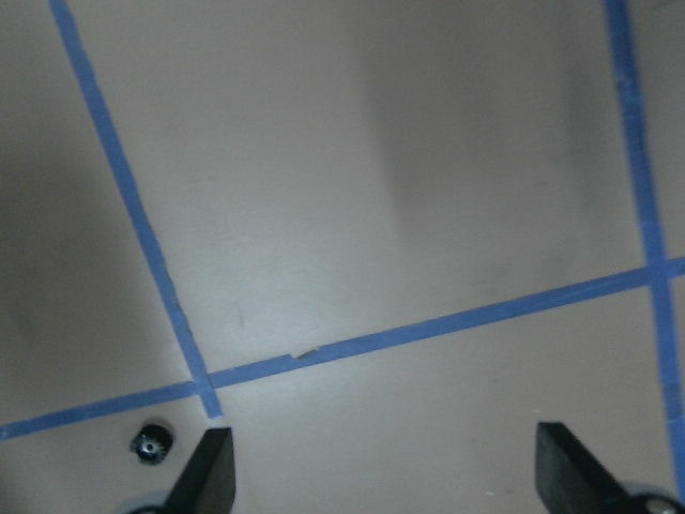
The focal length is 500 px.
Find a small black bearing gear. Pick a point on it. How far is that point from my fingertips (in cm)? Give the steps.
Where the fingertips would meet: at (381, 436), depth ≈ 16.0 cm
Small black bearing gear: at (153, 441), depth ≈ 29.6 cm
Ahead = object depth - fingertip depth = 29.6 - 16.0 = 13.6 cm
Right of the fingertips ≈ -12.6 cm
Down from the fingertips ≈ 5.2 cm
Straight-line distance = √(ahead² + right² + down²) = √(13.6² + (-12.6)² + 5.2²) = 19.3 cm
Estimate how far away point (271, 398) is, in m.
0.284
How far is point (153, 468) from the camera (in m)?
0.305
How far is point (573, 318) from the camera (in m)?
0.256
